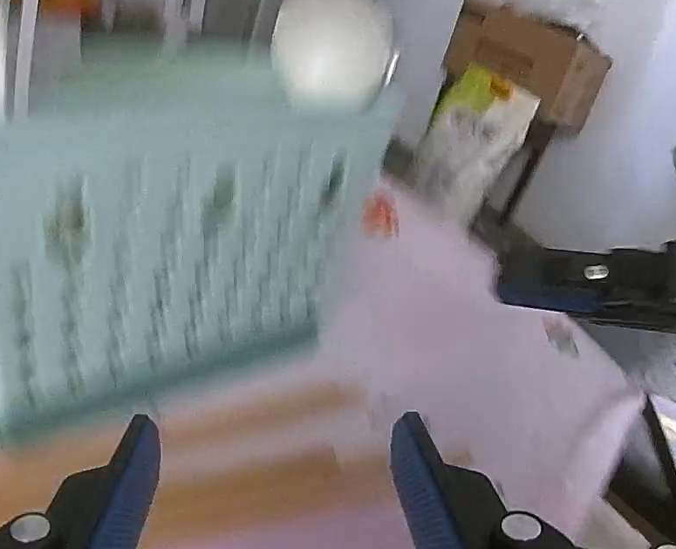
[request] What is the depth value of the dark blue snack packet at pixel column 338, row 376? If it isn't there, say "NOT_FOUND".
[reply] NOT_FOUND
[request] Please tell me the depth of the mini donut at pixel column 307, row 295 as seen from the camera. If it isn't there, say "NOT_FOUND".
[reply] NOT_FOUND
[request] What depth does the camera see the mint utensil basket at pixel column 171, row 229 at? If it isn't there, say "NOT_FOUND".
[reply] approx. 185mm
